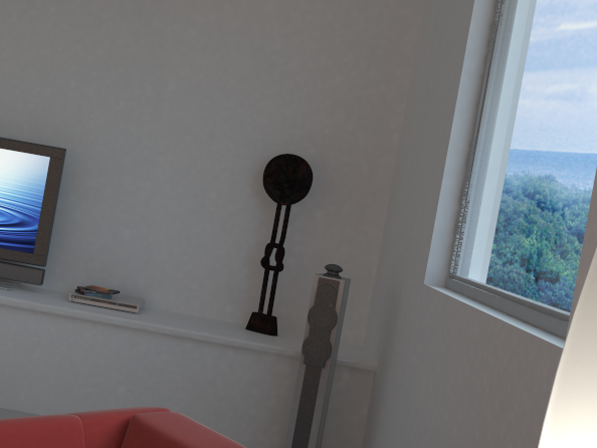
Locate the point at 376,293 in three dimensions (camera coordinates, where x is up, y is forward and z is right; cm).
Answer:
(-44, 565, 48)

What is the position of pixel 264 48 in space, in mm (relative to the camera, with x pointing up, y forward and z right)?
(1135, 5748, -219)

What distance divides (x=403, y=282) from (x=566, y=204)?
190 cm

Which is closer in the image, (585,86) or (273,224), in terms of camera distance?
(585,86)

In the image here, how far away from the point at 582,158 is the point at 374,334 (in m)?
2.71

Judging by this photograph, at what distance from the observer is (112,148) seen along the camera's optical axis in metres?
5.71

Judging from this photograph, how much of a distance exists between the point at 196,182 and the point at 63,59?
1.18m

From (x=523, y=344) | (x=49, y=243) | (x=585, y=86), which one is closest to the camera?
(x=523, y=344)

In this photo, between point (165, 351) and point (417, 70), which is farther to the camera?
point (417, 70)

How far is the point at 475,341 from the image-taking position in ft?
10.8

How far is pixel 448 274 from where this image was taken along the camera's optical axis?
169 inches

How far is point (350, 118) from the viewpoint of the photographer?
5.79m

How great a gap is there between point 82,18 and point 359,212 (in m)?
2.19

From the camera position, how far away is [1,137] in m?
5.66

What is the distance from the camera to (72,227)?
18.7 feet

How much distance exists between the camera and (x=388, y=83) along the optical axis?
19.0 feet

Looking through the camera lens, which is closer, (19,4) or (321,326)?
(321,326)

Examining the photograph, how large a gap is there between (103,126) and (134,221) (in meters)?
0.65

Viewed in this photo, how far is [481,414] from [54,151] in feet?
11.0

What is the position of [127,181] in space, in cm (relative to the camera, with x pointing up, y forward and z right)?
(28, 572, -111)

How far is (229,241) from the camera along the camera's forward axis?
18.9ft

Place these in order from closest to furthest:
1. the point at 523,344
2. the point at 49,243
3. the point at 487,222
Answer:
the point at 523,344 → the point at 487,222 → the point at 49,243

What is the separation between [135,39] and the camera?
18.7 feet
